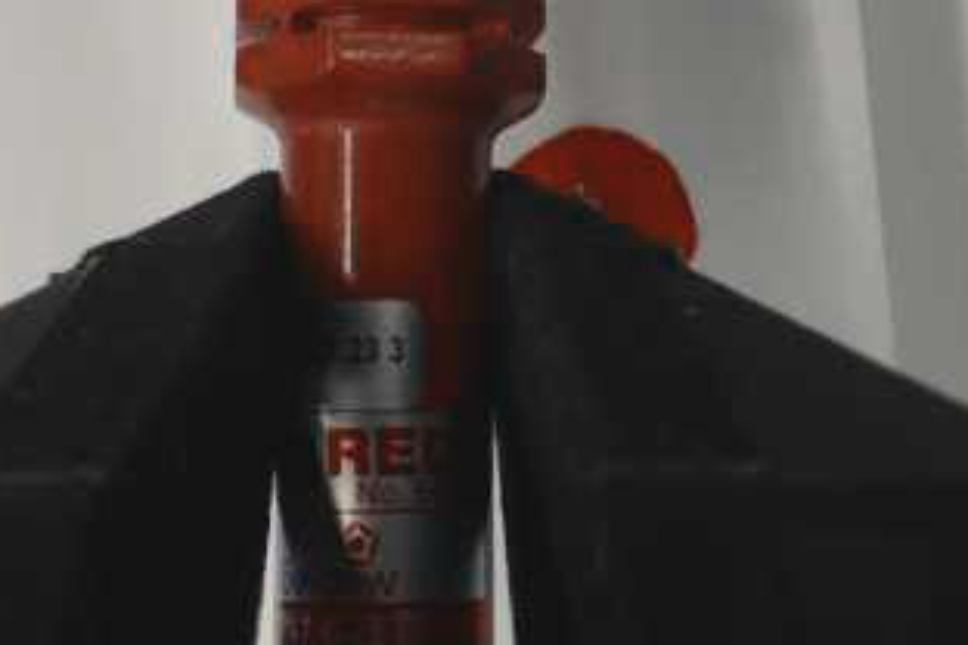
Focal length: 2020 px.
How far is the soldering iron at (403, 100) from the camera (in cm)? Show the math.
Real size ≈ 2.2 cm
Edge pixels: (240, 100), (538, 100)
Size in the image = 538 - 240 = 298 px
Distance = focal length * real size / size in the image = 2020 * 2.2 / 298 = 14.9 cm
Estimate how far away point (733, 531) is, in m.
0.078
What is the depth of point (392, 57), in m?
0.142
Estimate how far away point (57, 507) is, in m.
0.079
